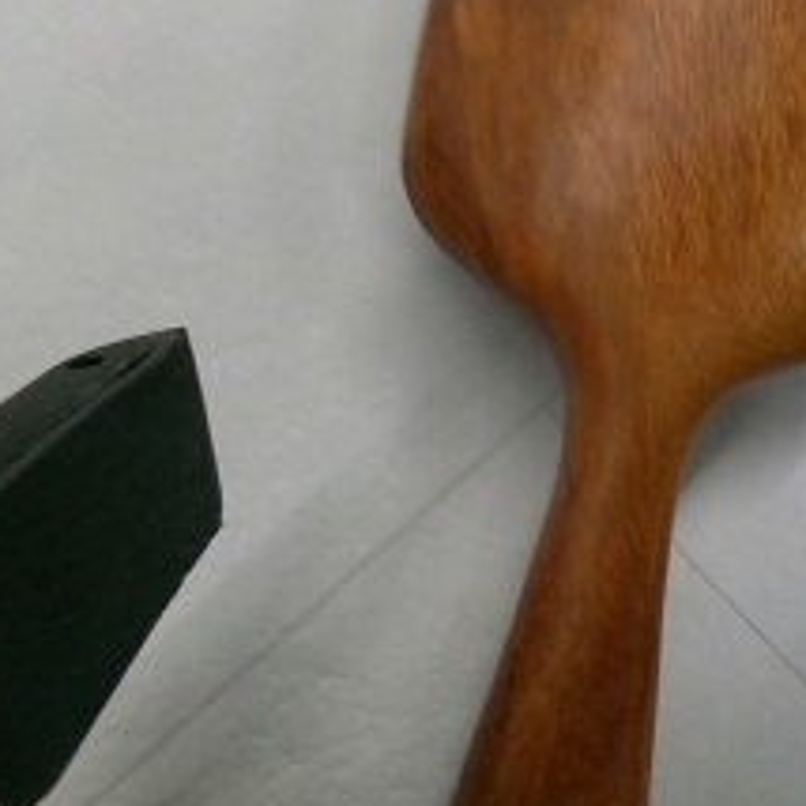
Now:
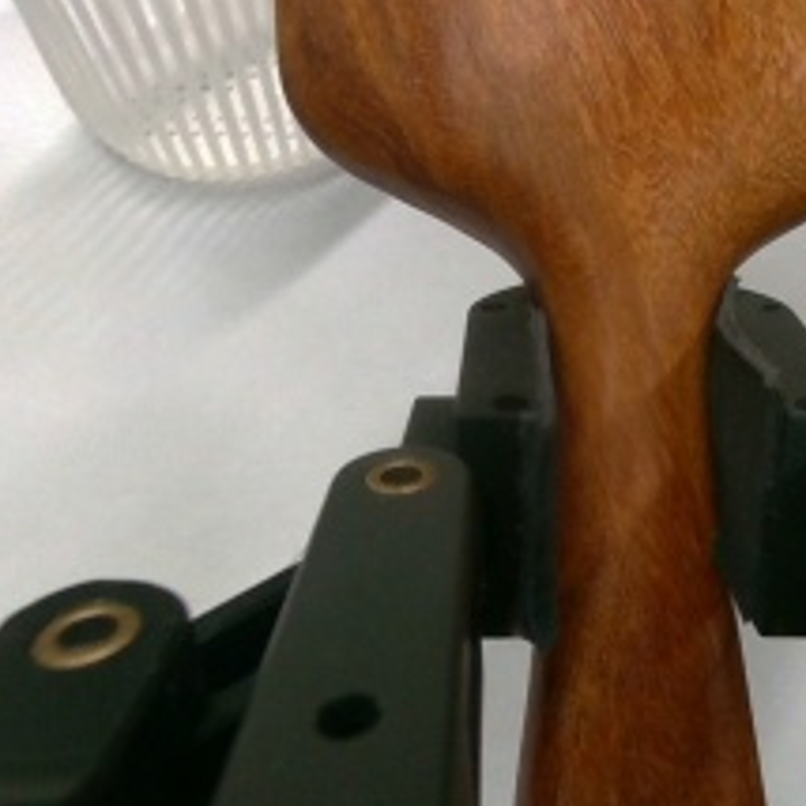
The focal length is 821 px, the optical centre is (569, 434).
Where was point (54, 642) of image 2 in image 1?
on the gripper
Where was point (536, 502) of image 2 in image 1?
moved
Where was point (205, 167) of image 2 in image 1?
out of view
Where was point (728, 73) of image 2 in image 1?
moved
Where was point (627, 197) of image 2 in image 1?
moved
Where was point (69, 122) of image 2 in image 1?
out of view
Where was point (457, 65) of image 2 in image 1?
moved
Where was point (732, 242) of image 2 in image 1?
on the gripper
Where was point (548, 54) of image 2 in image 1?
moved
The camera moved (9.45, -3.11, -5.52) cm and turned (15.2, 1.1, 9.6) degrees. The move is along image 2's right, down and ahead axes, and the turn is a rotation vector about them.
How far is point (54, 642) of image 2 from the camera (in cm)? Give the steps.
In image 1: it moves with the camera, so can't triangulate
Depth ≈ 6.0 cm
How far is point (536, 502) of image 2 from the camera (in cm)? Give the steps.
In image 1: it moved, so can't triangulate
Depth ≈ 8.2 cm
